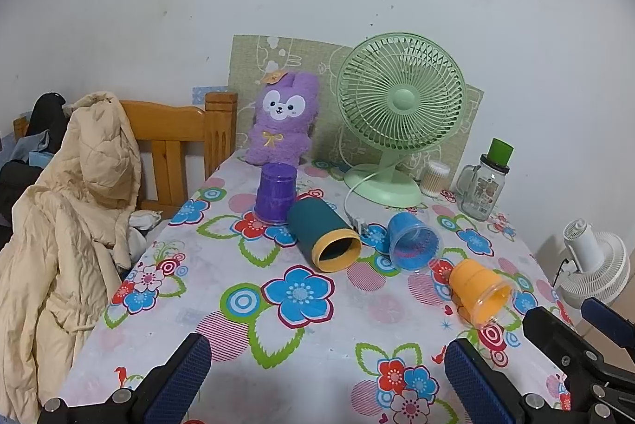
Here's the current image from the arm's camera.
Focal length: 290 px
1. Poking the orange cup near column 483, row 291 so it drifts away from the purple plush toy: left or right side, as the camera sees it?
left
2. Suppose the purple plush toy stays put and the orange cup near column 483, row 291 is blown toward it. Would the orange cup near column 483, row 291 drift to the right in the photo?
no
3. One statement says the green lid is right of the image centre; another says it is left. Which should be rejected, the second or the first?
the second
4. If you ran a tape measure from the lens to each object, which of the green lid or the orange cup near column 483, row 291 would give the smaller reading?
the orange cup
